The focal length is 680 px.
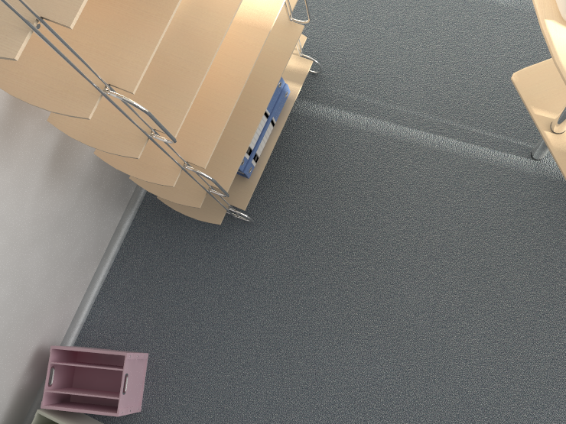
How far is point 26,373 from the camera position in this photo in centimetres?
213

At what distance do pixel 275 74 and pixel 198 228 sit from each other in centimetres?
63

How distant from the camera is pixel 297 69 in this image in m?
2.24

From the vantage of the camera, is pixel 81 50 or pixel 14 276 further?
pixel 14 276

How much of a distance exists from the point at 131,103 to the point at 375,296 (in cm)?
121

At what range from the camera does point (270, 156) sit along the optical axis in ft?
7.64

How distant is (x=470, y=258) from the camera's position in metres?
2.16

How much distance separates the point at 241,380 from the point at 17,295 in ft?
2.41

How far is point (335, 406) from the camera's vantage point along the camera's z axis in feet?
6.99

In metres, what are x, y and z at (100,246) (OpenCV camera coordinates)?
(-0.61, 0.11, 2.27)

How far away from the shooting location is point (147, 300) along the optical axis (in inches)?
90.1

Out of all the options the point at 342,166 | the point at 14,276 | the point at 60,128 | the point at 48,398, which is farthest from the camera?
the point at 342,166

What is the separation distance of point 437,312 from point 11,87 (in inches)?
56.7

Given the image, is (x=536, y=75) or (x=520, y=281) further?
(x=520, y=281)

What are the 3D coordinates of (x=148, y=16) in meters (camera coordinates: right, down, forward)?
(-0.24, -0.36, 1.23)

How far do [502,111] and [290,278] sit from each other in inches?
35.5

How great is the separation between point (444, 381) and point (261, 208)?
81cm

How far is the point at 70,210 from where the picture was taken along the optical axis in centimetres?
200

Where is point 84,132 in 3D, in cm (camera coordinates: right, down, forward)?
(-43, -17, 147)

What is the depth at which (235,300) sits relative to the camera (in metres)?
2.25

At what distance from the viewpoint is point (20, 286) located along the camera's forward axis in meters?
1.90

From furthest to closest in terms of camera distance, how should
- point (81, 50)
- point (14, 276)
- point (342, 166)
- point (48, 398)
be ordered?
point (342, 166) → point (48, 398) → point (14, 276) → point (81, 50)

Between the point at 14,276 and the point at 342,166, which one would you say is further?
the point at 342,166
